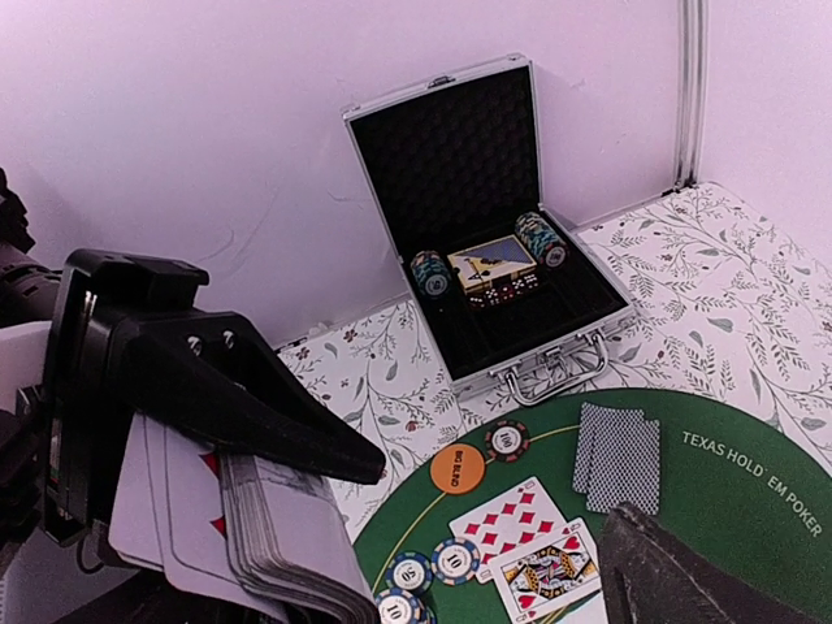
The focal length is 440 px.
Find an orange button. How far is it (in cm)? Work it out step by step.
Position in the image: (458, 467)
Edges: (430, 469), (484, 469)
Size in the image = 484 - 430 = 54 px
Physical size: about 4.8 cm
Distance from the camera = focal length * physical size / size in the image = 440 * 4.8 / 54 = 39.1 cm
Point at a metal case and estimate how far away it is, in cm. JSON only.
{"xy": [446, 146], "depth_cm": 46.3}
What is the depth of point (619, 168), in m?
0.583
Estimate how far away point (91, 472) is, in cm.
9.2
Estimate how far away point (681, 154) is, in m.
0.581
